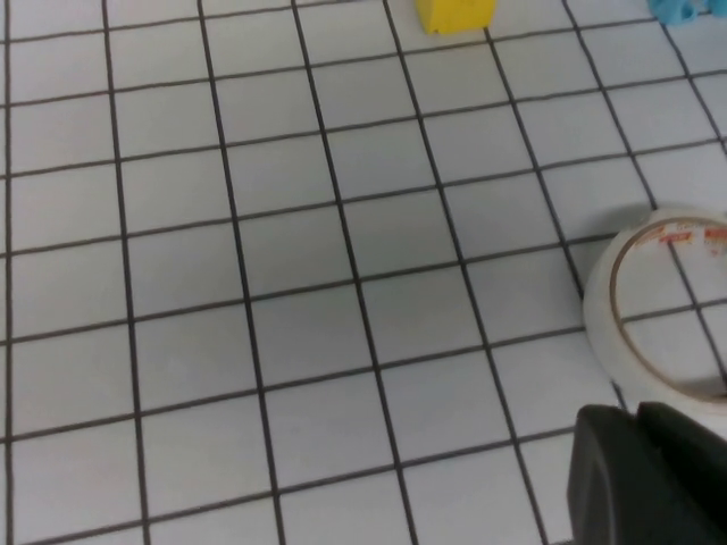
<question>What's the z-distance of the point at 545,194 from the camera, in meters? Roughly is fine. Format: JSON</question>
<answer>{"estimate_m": 0.34}</answer>
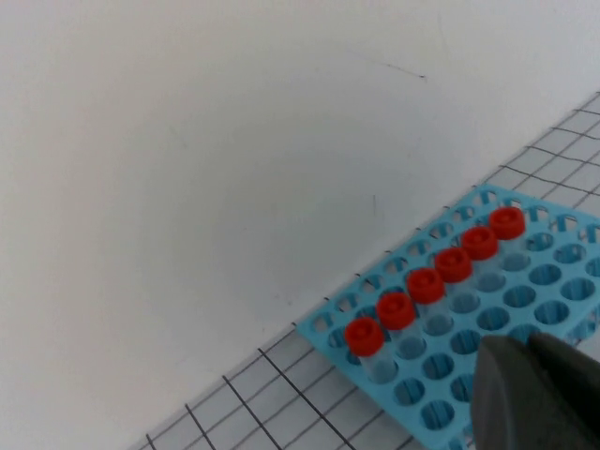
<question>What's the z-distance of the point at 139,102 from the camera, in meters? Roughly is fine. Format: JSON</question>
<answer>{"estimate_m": 0.49}</answer>
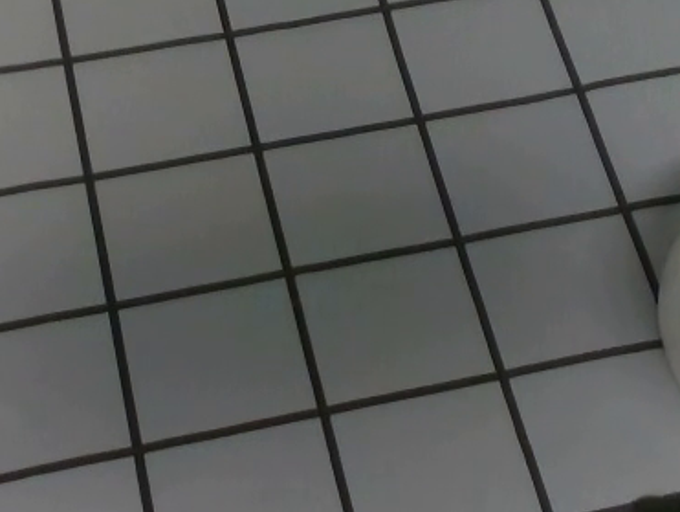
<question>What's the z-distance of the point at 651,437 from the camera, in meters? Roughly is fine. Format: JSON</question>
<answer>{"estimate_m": 0.30}</answer>
